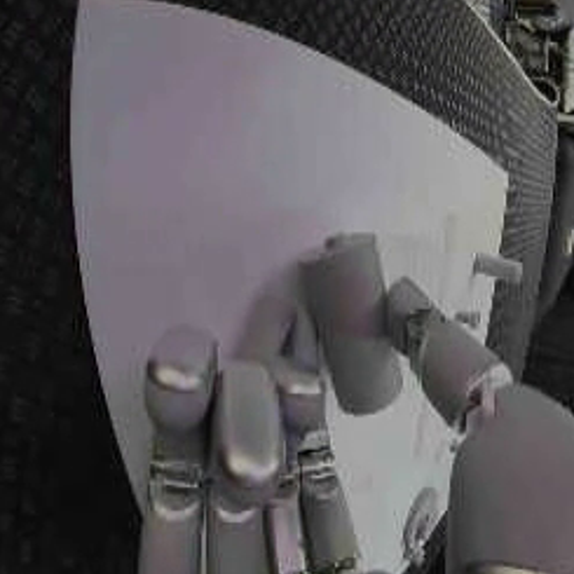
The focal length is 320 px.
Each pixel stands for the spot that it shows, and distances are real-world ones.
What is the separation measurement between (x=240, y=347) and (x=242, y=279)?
2.1cm

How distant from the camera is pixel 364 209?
0.159 m

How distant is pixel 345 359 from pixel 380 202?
7.4 centimetres

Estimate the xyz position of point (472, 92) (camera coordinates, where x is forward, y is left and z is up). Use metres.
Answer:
(0.227, -0.144, 0.142)

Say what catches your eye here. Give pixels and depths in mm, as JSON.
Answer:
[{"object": "board", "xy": [258, 139], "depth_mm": 120}]

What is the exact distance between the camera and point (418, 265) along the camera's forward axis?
0.640 ft

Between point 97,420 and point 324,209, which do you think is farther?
point 324,209

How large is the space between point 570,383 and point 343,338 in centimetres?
155.3

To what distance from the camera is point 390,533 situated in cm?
23.8

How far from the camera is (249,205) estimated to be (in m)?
0.121

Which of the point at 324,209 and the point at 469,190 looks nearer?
the point at 324,209

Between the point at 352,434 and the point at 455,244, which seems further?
the point at 455,244

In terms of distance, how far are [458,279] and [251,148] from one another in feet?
0.630

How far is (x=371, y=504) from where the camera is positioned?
207 mm

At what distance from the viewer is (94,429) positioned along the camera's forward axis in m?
0.096

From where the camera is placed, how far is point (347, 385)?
5.41 inches

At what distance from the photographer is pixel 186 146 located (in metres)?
0.104

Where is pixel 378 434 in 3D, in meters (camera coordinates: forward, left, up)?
(0.197, -0.061, -0.080)
